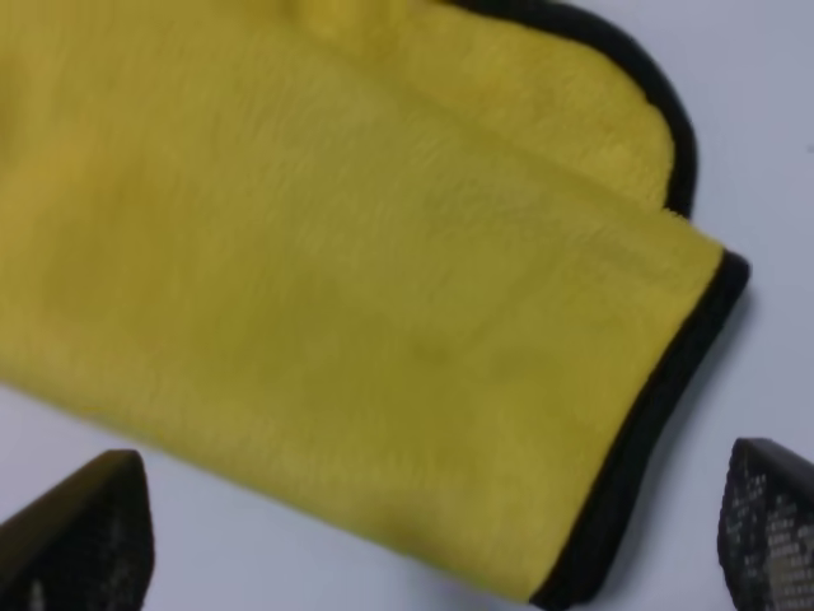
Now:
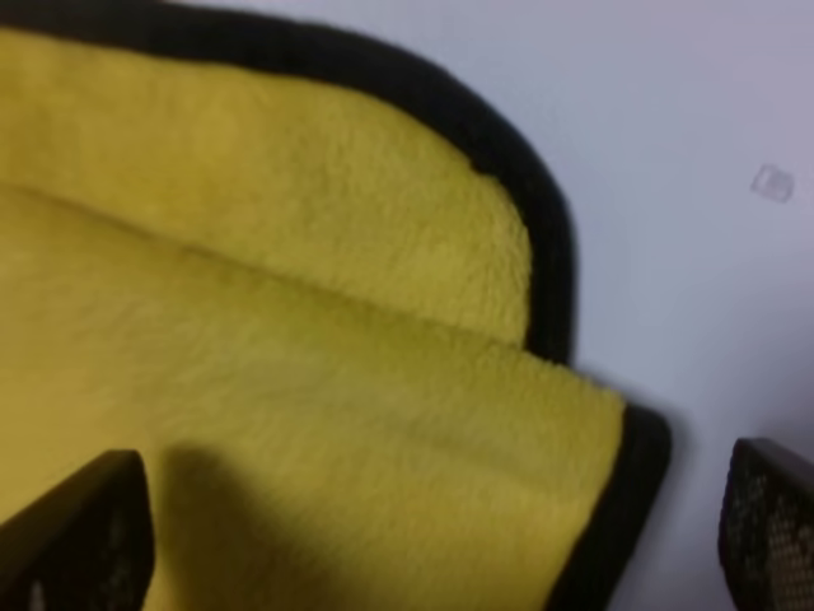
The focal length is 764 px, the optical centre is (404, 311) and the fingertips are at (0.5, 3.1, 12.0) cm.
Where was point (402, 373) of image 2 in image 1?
[591, 204]
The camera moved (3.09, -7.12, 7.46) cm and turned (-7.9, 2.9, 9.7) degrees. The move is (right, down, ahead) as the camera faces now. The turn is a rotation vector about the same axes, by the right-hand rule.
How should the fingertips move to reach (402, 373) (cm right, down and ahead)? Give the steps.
Match in image 1: (591, 204)
Lens distortion: small
Without the rotation = (591, 204) rotated by (7.9, -2.9, -9.7) degrees = (526, 68)
Shift in y = 68 - 373 = -305 px
Pixels from centre = 68 - 311 = -243 px
Depth = (focal length * move down - pixels from centre * move ahead) / shift = (764 * (-7.12) - (-243) * 7.46) / (-305) = (-5439.68 - (-1812.78)) / (-305) = -3626.9 / (-305) = 11.9 cm
Right of the camera = (x - centre x) * depth / focal length = (402 - 404) * 11.9 / 764 = 0.0 cm
Down from the camera = (y - centre y) * depth / focal length = (373 - 311) * 11.9 / 764 = 1.0 cm
From the fingertips = (right, down, depth) - fingertips = (0.0, 1.0, 11.9) - (0.5, 3.1, 12.0) = (-0.5, -2.1, -0.1) cm
Between the fingers? no
